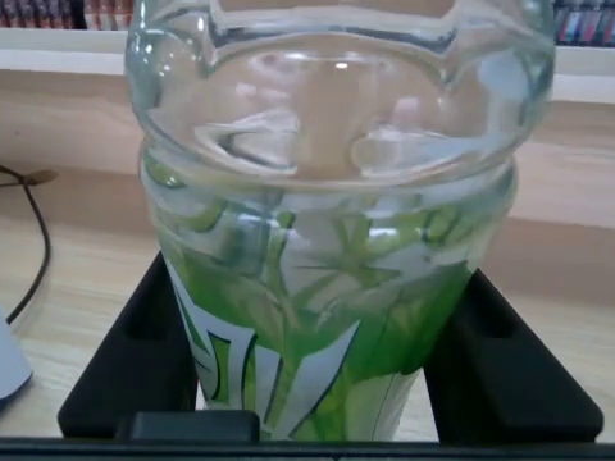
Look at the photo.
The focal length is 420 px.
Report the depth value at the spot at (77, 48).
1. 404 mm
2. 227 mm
1. 404 mm
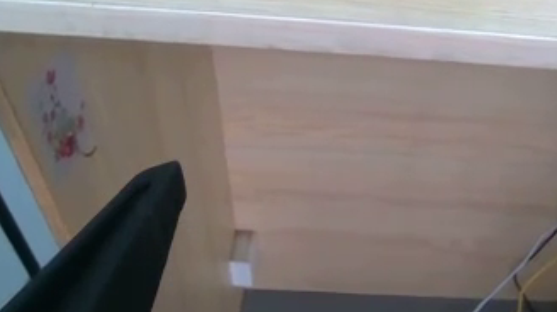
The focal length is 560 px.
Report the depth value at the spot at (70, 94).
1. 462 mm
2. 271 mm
1. 462 mm
